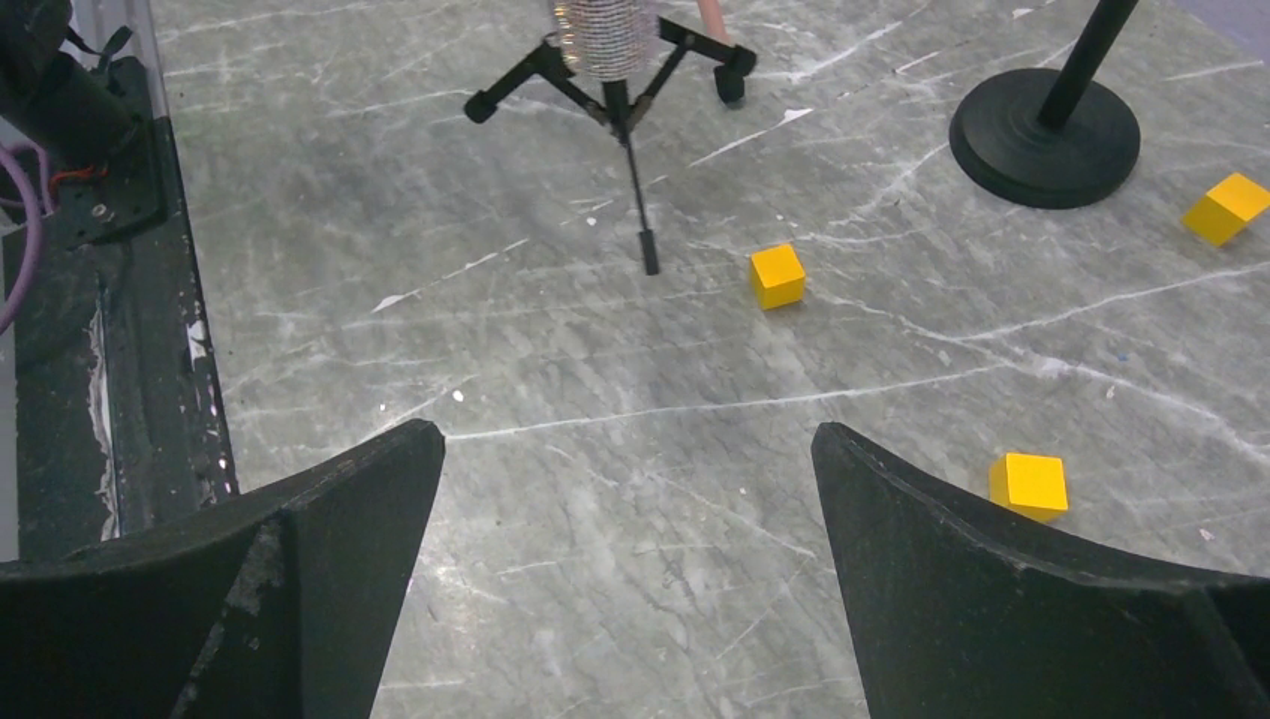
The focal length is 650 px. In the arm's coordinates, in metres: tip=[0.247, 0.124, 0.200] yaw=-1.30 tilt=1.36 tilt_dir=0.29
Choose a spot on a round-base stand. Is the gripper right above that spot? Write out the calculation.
Round-base stand: pixel (1044, 138)
Where the gripper would land: (676, 577)
Offset right in the image ~ 0.236 m
Offset up in the image ~ 0.255 m
Image right, in the arm's axes = (cos(yaw), sin(yaw)) = (cos(-1.30), sin(-1.30)) = (0.267, -0.964)
Image up, in the arm's axes = (-sin(yaw), cos(yaw)) = (0.964, 0.267)
Move = offset right * image right + offset up * image up = 0.236 * (0.267, -0.964) + 0.255 * (0.964, 0.267) = (0.309, -0.159) m
New position = tip + move = (0.247, 0.124) + (0.309, -0.159) = (0.556, -0.035) m
Length of the move = sqrt(0.309**2 + (-0.159)**2) = 0.348 m
Lined up (within 0.02 m)? 0.348 >= 0.02, so no
